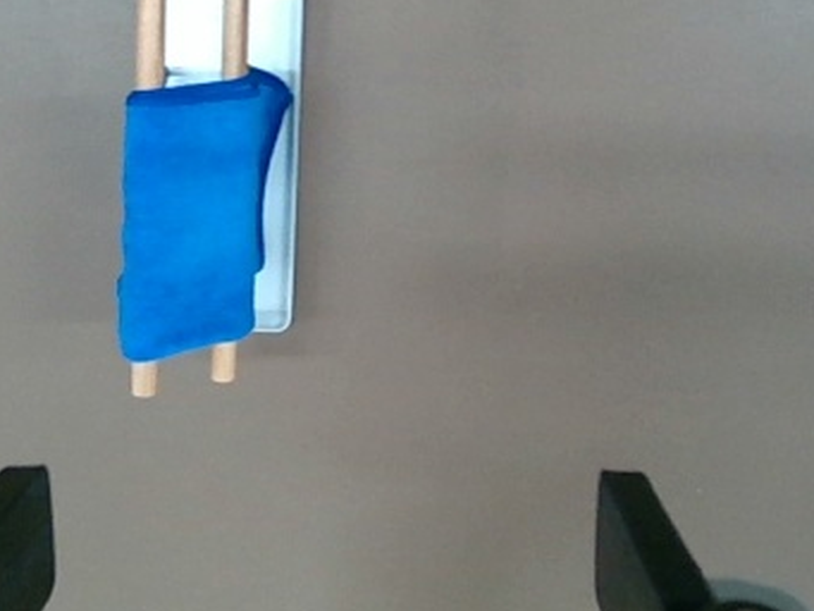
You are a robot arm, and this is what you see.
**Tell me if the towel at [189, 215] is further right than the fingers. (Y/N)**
N

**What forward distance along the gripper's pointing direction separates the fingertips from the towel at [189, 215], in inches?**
14 inches

